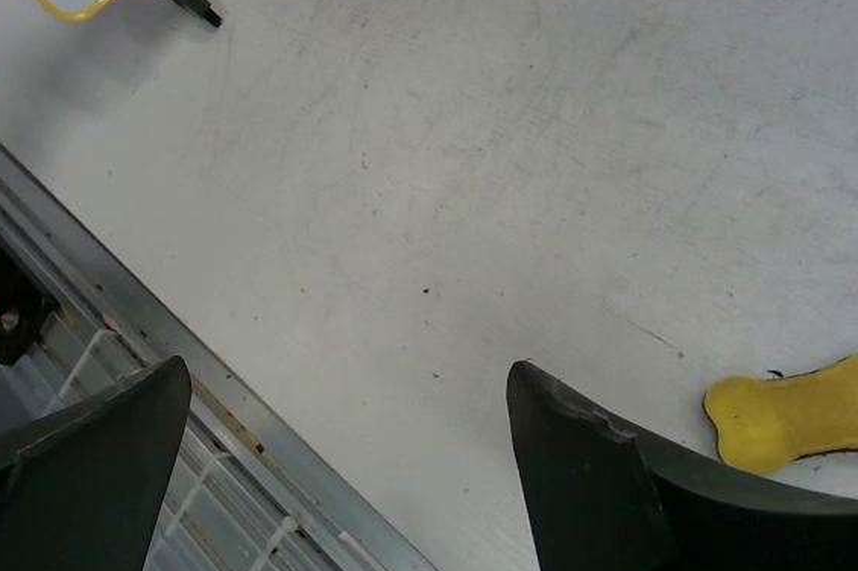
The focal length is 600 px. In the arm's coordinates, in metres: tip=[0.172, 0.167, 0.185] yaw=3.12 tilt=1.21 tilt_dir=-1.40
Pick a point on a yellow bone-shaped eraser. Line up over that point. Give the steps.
Yellow bone-shaped eraser: pixel (772, 421)
Where the gripper would land: (513, 425)
Offset right in the image ~ 0.109 m
Offset up in the image ~ -0.004 m
Image right, in the arm's axes = (cos(yaw), sin(yaw)) = (cos(3.12), sin(3.12)) = (-1.000, 0.022)
Image up, in the arm's axes = (-sin(yaw), cos(yaw)) = (-0.022, -1.000)
Move = offset right * image right + offset up * image up = 0.109 * (-1.000, 0.022) + (-0.004) * (-0.022, -1.000) = (-0.109, 0.006) m
New position = tip + move = (0.172, 0.167) + (-0.109, 0.006) = (0.063, 0.173) m
Length of the move = sqrt((-0.109)**2 + 0.006**2) = 0.109 m
Already lined up (within 0.02 m)? 0.109 >= 0.02, so no
